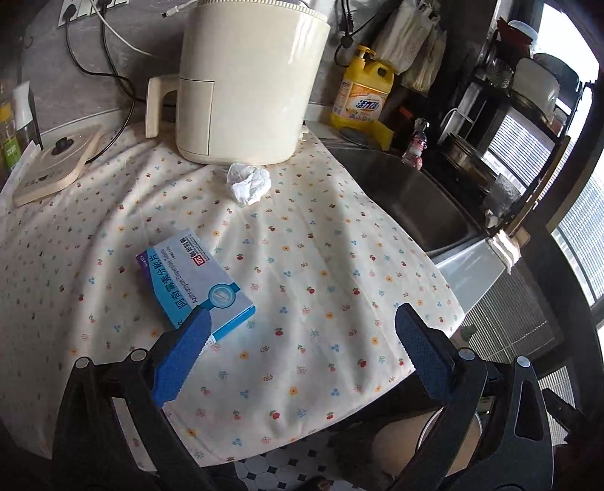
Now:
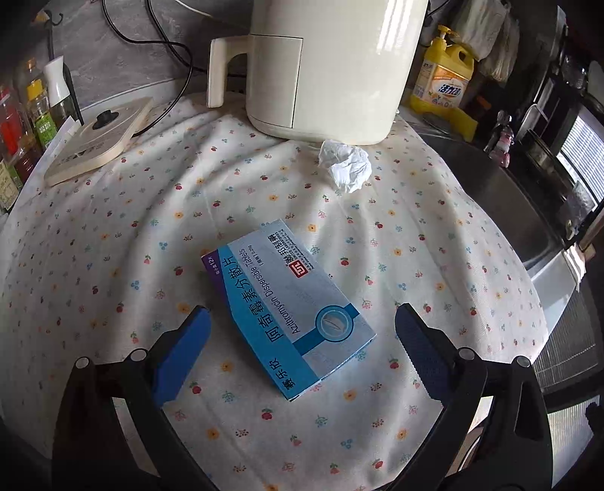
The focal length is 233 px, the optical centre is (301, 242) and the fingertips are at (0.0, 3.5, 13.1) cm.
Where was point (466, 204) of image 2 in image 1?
[360, 205]
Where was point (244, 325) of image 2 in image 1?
[162, 300]
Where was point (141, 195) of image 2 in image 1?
[93, 214]
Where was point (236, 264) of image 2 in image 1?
[158, 259]
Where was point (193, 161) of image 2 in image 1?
[132, 186]
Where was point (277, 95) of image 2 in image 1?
[196, 129]
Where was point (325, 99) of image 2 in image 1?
[234, 130]
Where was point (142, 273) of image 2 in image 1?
[96, 272]
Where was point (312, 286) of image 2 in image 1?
[208, 271]
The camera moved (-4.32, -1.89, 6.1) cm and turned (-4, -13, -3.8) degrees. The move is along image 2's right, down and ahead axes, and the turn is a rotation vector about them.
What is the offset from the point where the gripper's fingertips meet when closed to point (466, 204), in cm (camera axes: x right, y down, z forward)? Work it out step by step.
Match in image 1: (360, 205)
Lens distortion: too large to triangulate
Depth by eye ~ 22.8 cm
Right of the camera ~ 20.0 cm
Down from the camera ~ -4.5 cm
Offset = (right, down, depth) - fingertips = (20.0, -4.5, 22.8) - (0.0, 3.5, 13.1) = (20.0, -8.0, 9.7) cm
Between the fingers? no
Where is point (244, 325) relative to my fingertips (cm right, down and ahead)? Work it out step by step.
Match in image 1: (162, 300)
Lens distortion: significant, but it mostly cancels in the depth
Corrected for the turn = (162, 300) rotated by (4, 13, 3.8) degrees = (225, 272)
Disparity in y = 272 - 325 = -53 px
Pixels from centre = 272 - 242 = 30 px
Depth = (focal length * move down - pixels from centre * move ahead) / disparity = (233 * (-1.89) - 30 * 6.1) / (-53) = (-440.37 - 183) / (-53) = -623.37 / (-53) = 11.8 cm
Right of the camera ~ -3.1 cm
Down from the camera ~ 4.6 cm
Offset = (right, down, depth) - fingertips = (-3.1, 4.6, 11.8) - (0.0, 3.5, 13.1) = (-3.1, 1.1, -1.3) cm
Between the fingers? maybe
